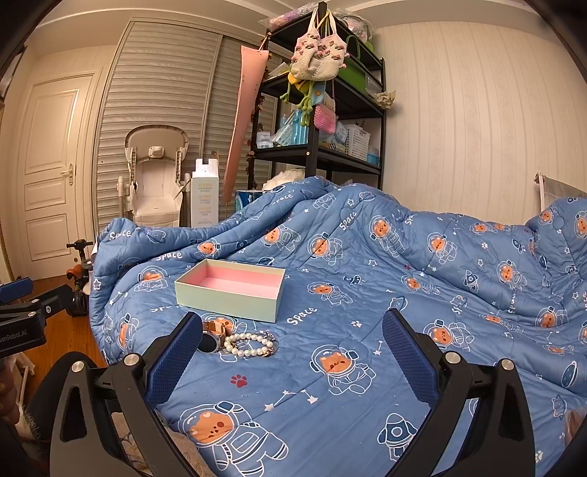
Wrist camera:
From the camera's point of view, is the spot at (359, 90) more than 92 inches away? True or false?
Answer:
False
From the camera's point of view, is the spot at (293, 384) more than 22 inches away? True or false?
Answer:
False
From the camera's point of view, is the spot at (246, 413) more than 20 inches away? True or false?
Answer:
False
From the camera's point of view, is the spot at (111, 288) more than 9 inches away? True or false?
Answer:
True
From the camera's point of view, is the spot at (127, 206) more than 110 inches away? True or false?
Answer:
False
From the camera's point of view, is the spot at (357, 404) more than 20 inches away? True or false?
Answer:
False
